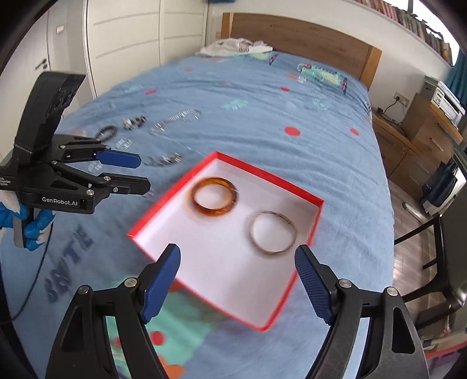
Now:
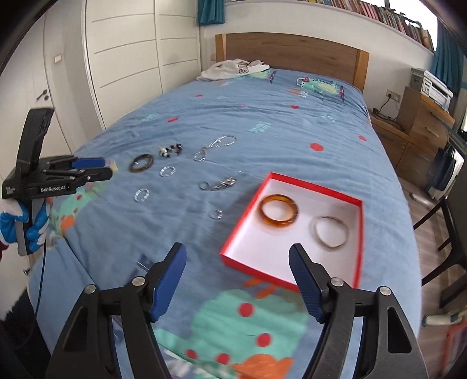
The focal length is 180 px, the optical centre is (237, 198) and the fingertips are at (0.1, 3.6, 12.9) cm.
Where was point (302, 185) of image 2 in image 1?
[249, 170]
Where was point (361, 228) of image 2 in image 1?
[312, 234]
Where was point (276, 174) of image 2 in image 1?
[220, 154]
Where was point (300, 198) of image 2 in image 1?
[246, 185]
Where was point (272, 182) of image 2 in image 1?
[217, 162]
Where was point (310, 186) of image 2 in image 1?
[259, 173]
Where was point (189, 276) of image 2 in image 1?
[107, 252]
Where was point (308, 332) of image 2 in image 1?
[204, 347]
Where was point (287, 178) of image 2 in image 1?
[232, 159]
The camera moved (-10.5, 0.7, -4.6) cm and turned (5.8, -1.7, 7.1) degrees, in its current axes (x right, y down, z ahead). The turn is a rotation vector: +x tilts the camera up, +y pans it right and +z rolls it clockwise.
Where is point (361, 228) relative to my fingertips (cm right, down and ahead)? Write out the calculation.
Match in image 1: (312, 234)
Lens distortion: too large to triangulate
Depth: about 25.5 cm
Right of the camera: about 21.4 cm
Down from the camera: about 5.1 cm
From the fingertips = (right, down, depth) - fingertips = (21.4, 5.1, 25.5) - (0.1, 3.6, 12.9) = (21.3, 1.5, 12.6) cm
If I closed now, would that point be between the fingertips? no
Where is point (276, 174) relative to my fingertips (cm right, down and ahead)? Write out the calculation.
Match in image 1: (220, 154)
Lens distortion: small
Corrected for the turn = (220, 154) rotated by (-5.8, 1.7, -7.1) degrees = (222, 175)
Parallax in x = 222 - 276 = -54 px
Pixels from centre = 222 - 237 = -15 px
Depth = (focal length * move right - pixels from centre * move ahead) / parallax = (180 * (-10.5) - (-15) * (-4.6)) / (-54) = (-1890 - 69) / (-54) = -1959 / (-54) = 36.3 cm
Right of the camera: about 7.9 cm
Down from the camera: about -5.0 cm
From the fingertips = (right, down, depth) - fingertips = (7.9, -5.0, 36.3) - (0.1, 3.6, 12.9) = (7.8, -8.6, 23.4) cm
If I closed now, would that point be between the fingertips? no
